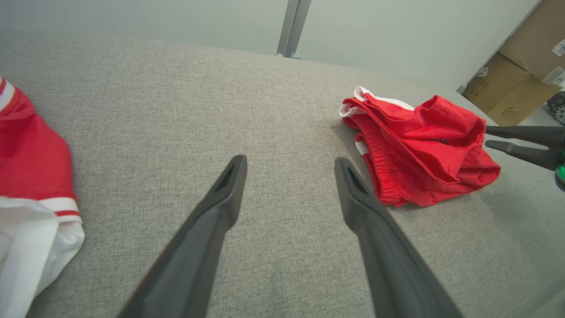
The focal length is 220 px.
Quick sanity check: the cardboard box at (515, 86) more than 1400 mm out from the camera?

No.

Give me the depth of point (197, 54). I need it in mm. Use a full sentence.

The camera is separated from point (197, 54) by 309 mm.

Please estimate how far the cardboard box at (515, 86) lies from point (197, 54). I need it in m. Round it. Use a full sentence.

The real-world distance between the cardboard box at (515, 86) and point (197, 54) is approximately 1.23 m.

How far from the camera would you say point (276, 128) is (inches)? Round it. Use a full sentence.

The distance from the camera to point (276, 128) is 10 in.

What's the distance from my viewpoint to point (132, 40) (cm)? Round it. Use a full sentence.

The camera sees point (132, 40) at a depth of 29 cm.

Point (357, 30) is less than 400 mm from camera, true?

No.

